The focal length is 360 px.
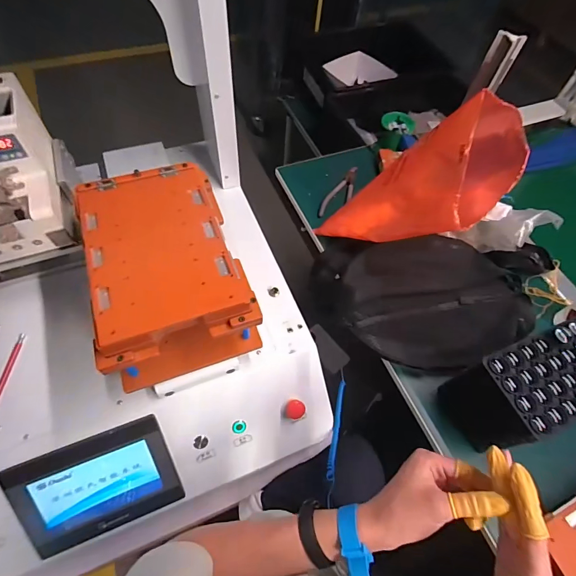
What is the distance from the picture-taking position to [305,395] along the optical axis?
58.0cm

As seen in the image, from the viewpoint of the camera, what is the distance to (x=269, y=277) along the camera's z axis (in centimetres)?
62.5

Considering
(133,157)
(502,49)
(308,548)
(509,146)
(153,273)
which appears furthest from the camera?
(133,157)

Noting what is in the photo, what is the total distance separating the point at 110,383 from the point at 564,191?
1.19 m

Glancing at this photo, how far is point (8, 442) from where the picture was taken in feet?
1.56

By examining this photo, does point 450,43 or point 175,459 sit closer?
point 175,459

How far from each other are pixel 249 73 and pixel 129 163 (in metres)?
1.16

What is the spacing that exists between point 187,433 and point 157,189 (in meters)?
0.36

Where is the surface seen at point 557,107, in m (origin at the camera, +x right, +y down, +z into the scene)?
(0.683, -0.457, 0.912)

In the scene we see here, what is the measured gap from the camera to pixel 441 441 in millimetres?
493

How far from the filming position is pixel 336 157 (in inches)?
29.73

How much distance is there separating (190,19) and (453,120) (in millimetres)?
401

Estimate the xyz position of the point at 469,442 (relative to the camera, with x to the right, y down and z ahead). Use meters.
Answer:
(0.241, 0.206, 0.479)

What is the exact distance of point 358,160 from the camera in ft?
2.50

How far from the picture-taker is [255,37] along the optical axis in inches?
60.60

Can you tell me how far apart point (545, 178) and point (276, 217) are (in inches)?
47.45

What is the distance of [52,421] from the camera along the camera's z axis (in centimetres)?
49.6

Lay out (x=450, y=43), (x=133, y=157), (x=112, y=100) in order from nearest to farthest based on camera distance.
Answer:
1. (x=133, y=157)
2. (x=450, y=43)
3. (x=112, y=100)

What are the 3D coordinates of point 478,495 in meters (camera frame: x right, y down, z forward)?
(0.170, 0.185, 0.322)

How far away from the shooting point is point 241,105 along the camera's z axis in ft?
5.65

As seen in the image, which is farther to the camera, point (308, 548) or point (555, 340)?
point (555, 340)

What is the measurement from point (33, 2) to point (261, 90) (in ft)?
4.59

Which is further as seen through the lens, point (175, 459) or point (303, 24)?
point (303, 24)
